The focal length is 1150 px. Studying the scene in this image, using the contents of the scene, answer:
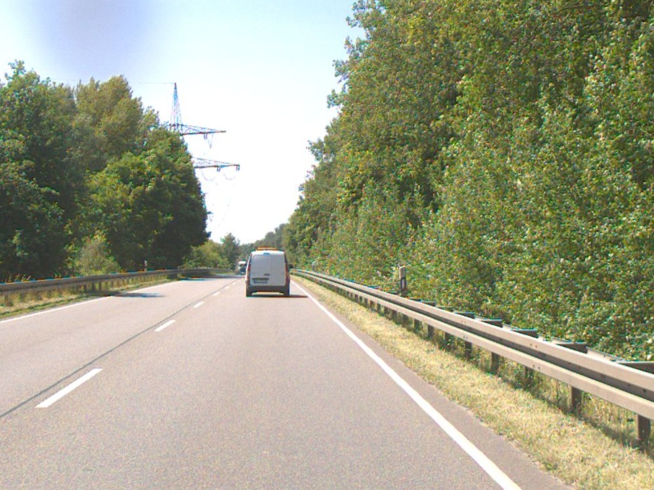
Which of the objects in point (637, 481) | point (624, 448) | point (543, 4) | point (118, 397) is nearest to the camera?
point (637, 481)

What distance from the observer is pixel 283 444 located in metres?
9.52

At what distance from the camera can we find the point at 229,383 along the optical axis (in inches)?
543

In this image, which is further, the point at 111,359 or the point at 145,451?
the point at 111,359

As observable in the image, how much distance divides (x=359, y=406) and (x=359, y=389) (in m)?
1.63

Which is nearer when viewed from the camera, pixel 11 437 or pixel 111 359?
pixel 11 437

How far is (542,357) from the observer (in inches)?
434

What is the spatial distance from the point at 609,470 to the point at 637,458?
0.40m

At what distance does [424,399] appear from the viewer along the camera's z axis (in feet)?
41.1

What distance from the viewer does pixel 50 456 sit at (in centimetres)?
874

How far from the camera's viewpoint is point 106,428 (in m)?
10.1

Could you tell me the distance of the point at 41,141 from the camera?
46.4 metres

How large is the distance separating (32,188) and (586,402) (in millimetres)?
36088

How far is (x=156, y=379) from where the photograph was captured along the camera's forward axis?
1424 centimetres

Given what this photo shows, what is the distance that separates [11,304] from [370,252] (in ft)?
63.2

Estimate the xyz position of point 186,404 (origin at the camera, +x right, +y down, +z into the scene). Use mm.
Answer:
(-1462, 1582, 11949)

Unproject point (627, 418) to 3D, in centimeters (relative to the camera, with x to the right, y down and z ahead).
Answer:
(246, 135, 949)

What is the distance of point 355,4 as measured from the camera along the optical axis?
4089cm

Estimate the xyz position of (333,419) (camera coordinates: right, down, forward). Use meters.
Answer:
(0.06, 1.58, 10.94)

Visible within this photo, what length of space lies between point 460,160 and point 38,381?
20.0 metres

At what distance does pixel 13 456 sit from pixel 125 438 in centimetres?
115

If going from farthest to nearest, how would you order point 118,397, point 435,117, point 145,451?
point 435,117, point 118,397, point 145,451

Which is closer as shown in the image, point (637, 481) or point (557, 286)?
point (637, 481)
